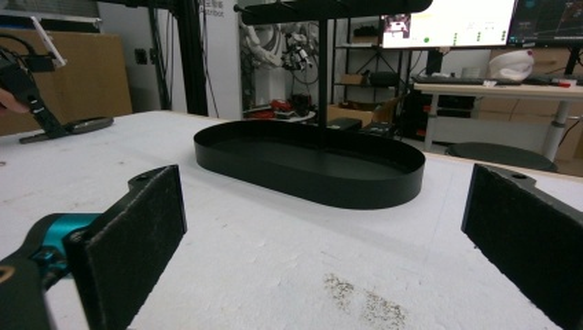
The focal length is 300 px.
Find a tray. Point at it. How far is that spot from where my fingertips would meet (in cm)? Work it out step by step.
Where the fingertips would meet: pixel (314, 182), depth: about 11.2 cm
Tray: pixel (347, 169), depth: about 35.9 cm
Ahead = object depth - fingertip depth = 35.9 - 11.2 = 24.7 cm
Right of the fingertips: about 5.8 cm
Down from the fingertips: about 0.0 cm
Total distance = sqrt(ahead^2 + right^2 + down^2) = sqrt(24.7^2 + 5.8^2 + 0.0^2) = 25.4 cm
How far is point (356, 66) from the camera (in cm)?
326.2
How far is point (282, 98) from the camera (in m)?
3.496
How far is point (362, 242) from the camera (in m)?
0.224
